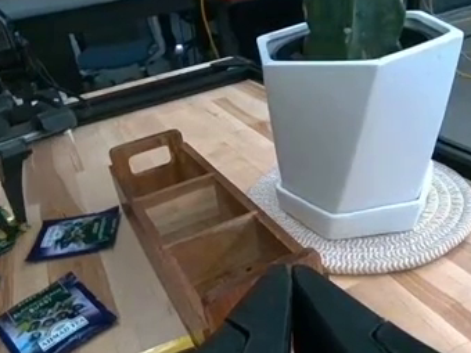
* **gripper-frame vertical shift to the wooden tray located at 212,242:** down: 7.6 centimeters
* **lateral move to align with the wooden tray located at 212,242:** left: 4.0 centimeters
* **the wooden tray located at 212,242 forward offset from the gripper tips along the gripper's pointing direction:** 18.2 centimeters
